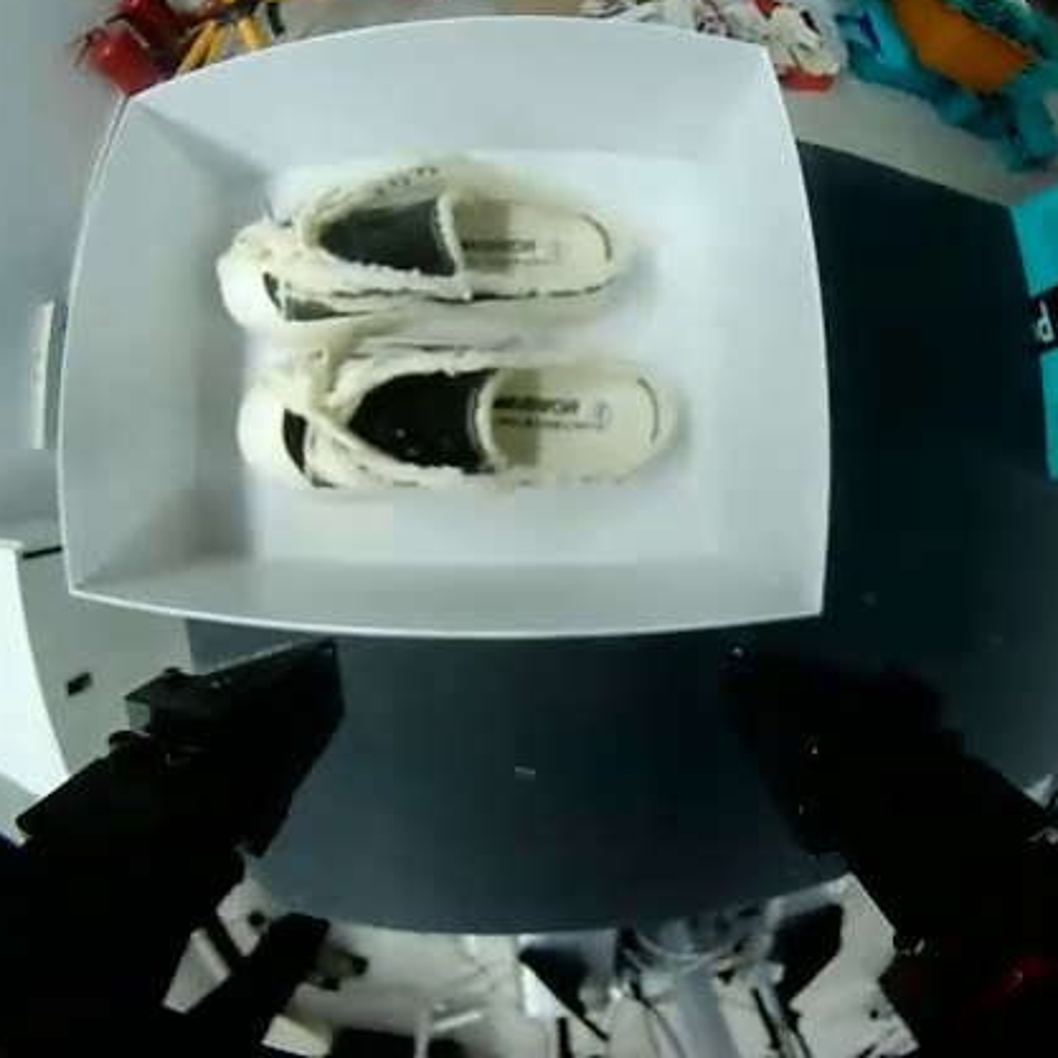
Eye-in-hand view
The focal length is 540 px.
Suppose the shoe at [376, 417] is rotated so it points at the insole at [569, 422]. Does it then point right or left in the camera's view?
right

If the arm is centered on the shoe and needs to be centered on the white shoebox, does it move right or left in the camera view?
right

